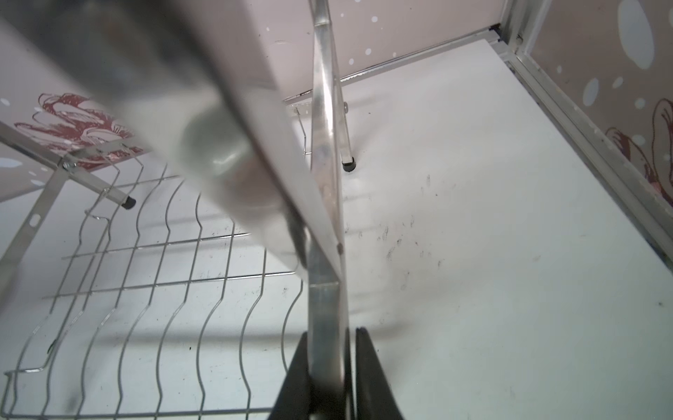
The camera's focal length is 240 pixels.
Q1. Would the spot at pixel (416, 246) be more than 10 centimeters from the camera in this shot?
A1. Yes.

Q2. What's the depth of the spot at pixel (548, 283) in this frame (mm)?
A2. The camera is 190 millimeters from the spot at pixel (548, 283).

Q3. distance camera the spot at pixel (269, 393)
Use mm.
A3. Estimated at 204 millimeters.

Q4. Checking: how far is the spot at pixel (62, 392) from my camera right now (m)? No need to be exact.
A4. Its depth is about 0.25 meters.

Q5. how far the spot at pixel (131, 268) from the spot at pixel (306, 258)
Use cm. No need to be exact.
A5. It comes to 33 centimeters.

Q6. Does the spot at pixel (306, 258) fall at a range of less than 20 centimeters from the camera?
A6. Yes.

